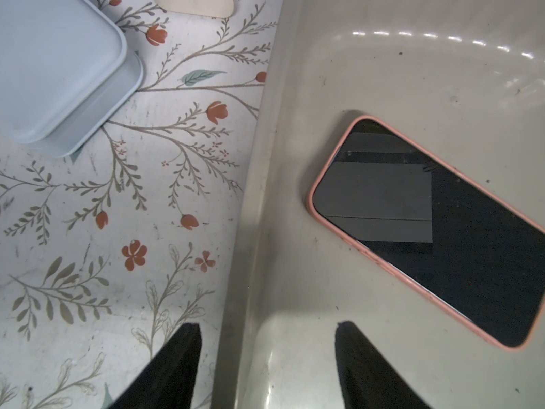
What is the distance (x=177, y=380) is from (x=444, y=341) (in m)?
0.146

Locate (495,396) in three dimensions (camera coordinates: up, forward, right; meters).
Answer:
(-0.100, 0.133, 0.124)

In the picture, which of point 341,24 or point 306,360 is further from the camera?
point 341,24

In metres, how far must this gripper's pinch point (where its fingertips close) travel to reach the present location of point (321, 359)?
0.064

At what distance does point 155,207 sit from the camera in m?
0.149

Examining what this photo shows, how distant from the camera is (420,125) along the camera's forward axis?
0.506ft

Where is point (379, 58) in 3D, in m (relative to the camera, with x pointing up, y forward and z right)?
(0.094, 0.161, 0.074)

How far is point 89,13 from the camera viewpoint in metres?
0.136

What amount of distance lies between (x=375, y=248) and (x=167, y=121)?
15.7cm

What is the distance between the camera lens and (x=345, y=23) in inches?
6.35

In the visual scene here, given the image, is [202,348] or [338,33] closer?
[202,348]

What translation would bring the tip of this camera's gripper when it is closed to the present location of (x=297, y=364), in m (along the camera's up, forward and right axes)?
(-0.039, 0.042, 0.018)

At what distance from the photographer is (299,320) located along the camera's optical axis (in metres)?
0.141

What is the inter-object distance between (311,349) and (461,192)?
12.5cm

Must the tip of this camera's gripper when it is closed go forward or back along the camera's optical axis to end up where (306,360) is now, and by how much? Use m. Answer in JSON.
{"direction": "forward", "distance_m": 0.043}

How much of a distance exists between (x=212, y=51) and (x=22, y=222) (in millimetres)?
168

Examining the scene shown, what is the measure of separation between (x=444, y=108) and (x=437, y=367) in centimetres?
15.0

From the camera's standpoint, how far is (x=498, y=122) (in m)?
0.156

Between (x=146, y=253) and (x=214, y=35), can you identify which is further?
(x=214, y=35)

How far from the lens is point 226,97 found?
163mm

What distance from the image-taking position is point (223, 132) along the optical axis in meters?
0.159

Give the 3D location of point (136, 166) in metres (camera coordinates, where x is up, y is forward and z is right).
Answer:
(0.024, 0.153, -0.093)

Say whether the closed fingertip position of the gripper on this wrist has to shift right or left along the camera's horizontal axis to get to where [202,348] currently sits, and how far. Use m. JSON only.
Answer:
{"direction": "left", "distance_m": 0.039}

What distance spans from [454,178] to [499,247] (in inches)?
1.72

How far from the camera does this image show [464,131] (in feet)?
0.507
